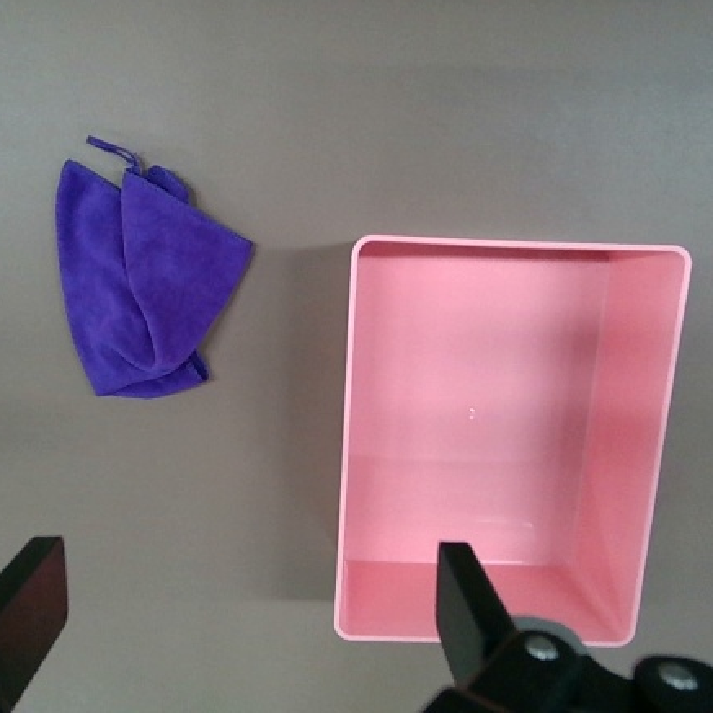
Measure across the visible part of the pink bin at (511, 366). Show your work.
Actual size ≈ 25.3 cm
Opposite edges: (345, 435), (661, 450)
Apparent size = √((661 - 345)² + (450 - 435)²) = 316 px
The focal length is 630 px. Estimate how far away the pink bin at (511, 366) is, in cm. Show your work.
Depth = focal length · actual size / apparent size = 630 · 25.3 / 316 = 50.4 cm
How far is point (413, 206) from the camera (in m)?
0.54
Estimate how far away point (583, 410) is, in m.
0.57
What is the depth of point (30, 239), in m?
0.55
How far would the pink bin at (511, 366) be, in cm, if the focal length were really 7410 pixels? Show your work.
Depth = focal length · actual size / apparent size = 7410 · 25.3 / 316 = 593.3 cm
